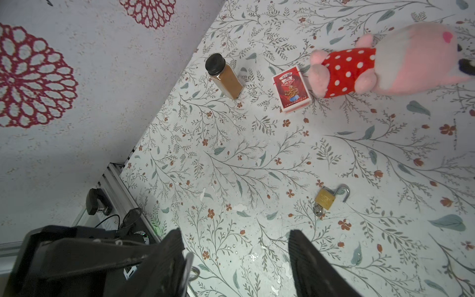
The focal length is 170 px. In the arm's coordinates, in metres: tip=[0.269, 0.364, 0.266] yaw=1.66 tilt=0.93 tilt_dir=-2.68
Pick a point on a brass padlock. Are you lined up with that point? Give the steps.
Brass padlock: at (325, 196)
Spot straight below the gripper: (294, 221)
Gap right in the picture ~ 0.057 m
Gap up in the picture ~ 0.038 m
Picture right, in the arm's axes = (cos(yaw), sin(yaw)) = (cos(1.66), sin(1.66)) = (-0.089, 0.996)
Picture up, in the arm's axes = (-sin(yaw), cos(yaw)) = (-0.996, -0.089)
Move = gap right * picture right + gap up * picture up = 0.057 * (-0.089, 0.996) + 0.038 * (-0.996, -0.089) = (-0.043, 0.053) m
Target = tip + move = (0.269, 0.364) + (-0.043, 0.053) = (0.226, 0.417) m
Distance to move = sqrt((-0.043)**2 + 0.053**2) = 0.068 m
Lined up (within 0.02 m)? 0.068 >= 0.02, so no
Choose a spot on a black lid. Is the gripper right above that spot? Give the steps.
Black lid: at (215, 64)
Spot straight below the gripper: (294, 221)
Gap right in the picture ~ -0.105 m
Gap up in the picture ~ 0.285 m
Picture right, in the arm's axes = (cos(yaw), sin(yaw)) = (cos(1.66), sin(1.66)) = (-0.089, 0.996)
Picture up, in the arm's axes = (-sin(yaw), cos(yaw)) = (-0.996, -0.089)
Move = gap right * picture right + gap up * picture up = -0.105 * (-0.089, 0.996) + 0.285 * (-0.996, -0.089) = (-0.275, -0.130) m
Target = tip + move = (0.269, 0.364) + (-0.275, -0.130) = (-0.006, 0.234) m
Distance to move = sqrt((-0.275)**2 + (-0.130)**2) = 0.304 m
Lined up (within 0.02 m)? 0.304 >= 0.02, so no
